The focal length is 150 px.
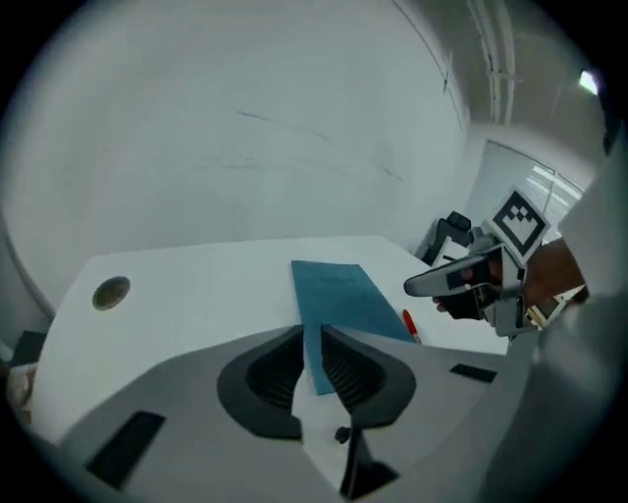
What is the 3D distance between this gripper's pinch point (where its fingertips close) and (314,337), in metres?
0.07

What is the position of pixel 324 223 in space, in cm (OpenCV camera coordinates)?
(5.1, -13.3, 66.4)

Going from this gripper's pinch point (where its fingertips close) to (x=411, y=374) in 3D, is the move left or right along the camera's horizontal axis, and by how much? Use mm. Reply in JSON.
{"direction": "right", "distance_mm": 29}

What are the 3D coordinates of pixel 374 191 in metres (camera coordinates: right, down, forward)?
(0.332, -0.334, 0.737)

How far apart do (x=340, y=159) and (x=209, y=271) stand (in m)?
0.60

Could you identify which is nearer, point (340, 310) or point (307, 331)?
point (307, 331)

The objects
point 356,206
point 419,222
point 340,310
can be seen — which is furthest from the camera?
point 419,222

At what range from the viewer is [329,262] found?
313 millimetres

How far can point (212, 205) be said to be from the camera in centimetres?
39.7

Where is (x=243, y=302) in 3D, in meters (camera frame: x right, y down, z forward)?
(-0.091, 0.065, 0.180)

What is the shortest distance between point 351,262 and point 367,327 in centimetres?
17.9

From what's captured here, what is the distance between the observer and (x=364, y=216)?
794 mm

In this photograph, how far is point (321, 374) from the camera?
123 mm

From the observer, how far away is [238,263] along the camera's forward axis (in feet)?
0.80

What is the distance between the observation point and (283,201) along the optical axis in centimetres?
51.8

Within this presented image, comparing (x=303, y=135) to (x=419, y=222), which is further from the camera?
(x=419, y=222)

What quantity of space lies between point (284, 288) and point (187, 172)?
42.7 cm

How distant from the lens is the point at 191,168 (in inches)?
12.37

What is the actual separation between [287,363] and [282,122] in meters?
0.57

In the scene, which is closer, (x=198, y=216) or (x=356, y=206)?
(x=198, y=216)

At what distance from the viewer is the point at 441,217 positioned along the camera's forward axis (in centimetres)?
164.7

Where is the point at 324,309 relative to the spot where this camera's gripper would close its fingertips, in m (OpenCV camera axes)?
(0.008, 0.027, 0.089)

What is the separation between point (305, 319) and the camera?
179 mm

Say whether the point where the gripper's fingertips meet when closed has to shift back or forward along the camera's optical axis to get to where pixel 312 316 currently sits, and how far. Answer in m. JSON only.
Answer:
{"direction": "forward", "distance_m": 0.075}

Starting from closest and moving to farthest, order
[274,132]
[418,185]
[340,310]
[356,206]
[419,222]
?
[340,310], [274,132], [356,206], [418,185], [419,222]

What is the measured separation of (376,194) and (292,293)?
0.77 meters

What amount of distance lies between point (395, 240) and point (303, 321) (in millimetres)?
1217
